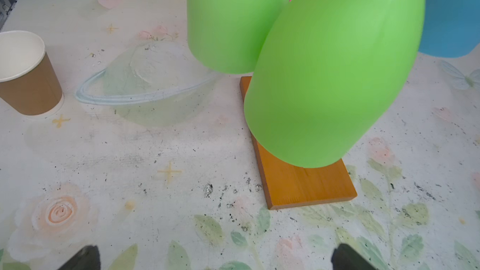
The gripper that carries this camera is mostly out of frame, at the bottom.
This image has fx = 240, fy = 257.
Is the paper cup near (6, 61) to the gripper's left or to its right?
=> left
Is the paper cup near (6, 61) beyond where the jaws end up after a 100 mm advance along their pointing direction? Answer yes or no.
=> yes
